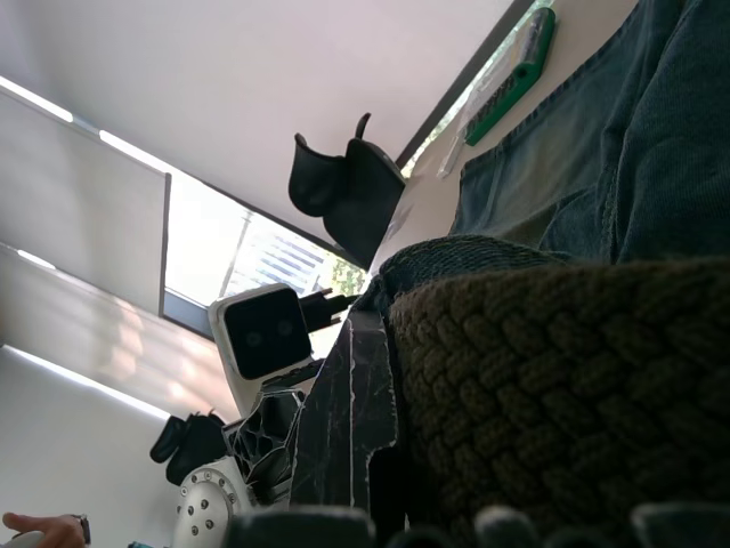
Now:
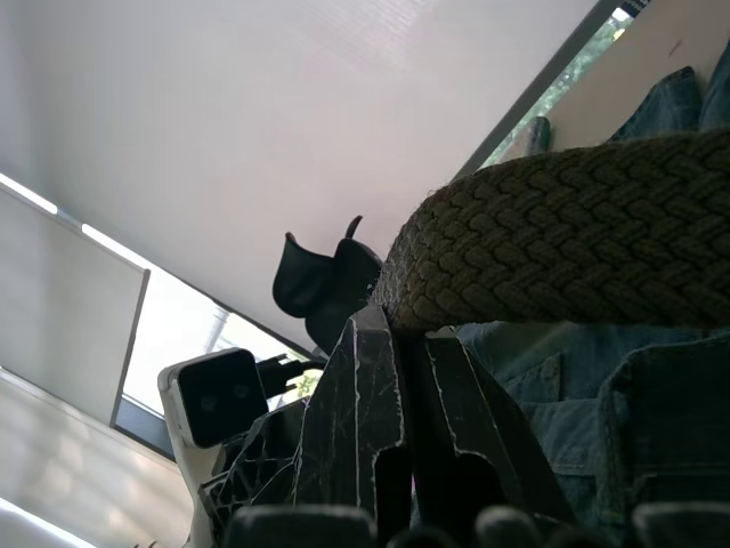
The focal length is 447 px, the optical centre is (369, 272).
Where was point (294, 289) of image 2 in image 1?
[310, 189]
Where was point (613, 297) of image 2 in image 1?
on the gripper
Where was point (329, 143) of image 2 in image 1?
[331, 34]
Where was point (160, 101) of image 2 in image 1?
out of view
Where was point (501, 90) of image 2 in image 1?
out of view
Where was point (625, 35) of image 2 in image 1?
out of view
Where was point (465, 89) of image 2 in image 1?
out of view
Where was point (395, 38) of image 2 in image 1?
out of view
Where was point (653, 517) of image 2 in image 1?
on the gripper
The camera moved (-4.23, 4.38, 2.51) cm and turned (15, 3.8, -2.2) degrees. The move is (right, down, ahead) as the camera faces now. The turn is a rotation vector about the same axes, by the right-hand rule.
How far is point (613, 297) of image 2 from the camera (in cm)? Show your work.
Match in image 1: it moves with the camera, so can't triangulate
Estimated depth: about 6.2 cm
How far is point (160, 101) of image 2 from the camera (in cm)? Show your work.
Match in image 1: out of view, so can't triangulate
Estimated depth: about 117.9 cm
